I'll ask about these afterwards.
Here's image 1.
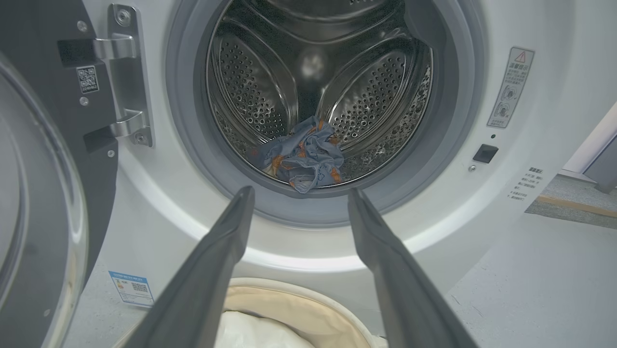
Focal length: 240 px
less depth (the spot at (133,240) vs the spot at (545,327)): The spot at (133,240)
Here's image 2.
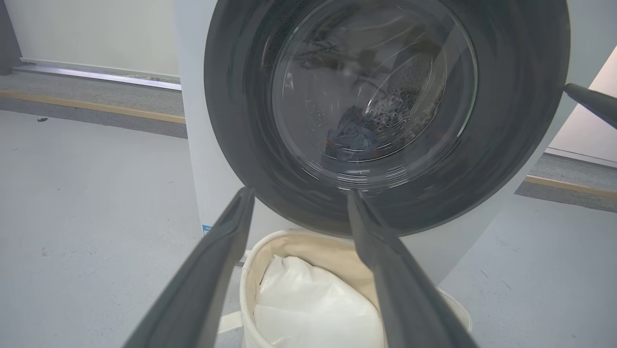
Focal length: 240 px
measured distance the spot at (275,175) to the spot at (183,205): 22.7 inches
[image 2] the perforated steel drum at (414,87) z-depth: 14.9 inches
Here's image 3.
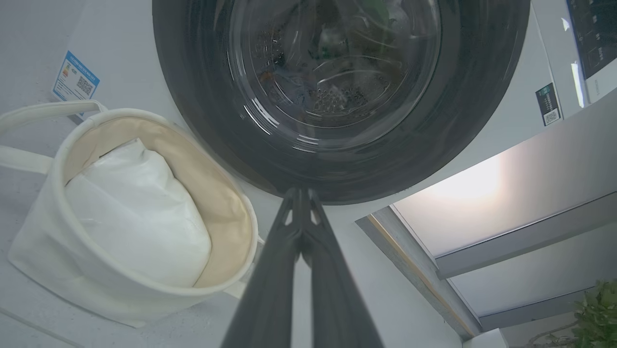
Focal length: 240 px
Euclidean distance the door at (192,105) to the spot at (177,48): 3.4 inches
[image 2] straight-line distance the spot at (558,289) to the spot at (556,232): 13.6 inches
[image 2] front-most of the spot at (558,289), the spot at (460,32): The spot at (460,32)
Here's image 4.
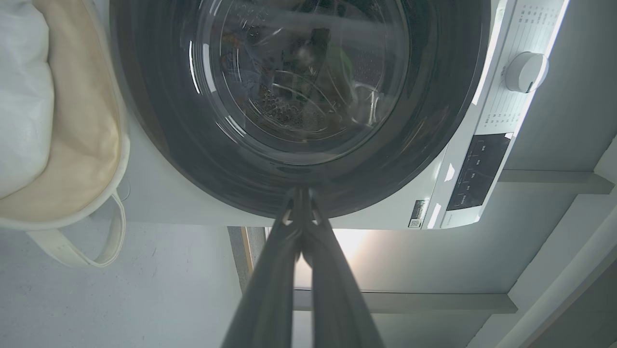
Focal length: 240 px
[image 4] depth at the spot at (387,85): 14.5 inches
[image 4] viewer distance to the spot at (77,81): 13.4 inches
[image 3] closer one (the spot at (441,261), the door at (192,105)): The door at (192,105)
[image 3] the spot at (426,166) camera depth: 15.3 inches
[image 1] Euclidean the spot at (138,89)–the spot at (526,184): 18.5 inches
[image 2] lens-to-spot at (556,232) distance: 36.9 inches
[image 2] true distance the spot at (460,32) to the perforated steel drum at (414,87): 3.6 inches
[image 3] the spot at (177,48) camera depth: 13.7 inches
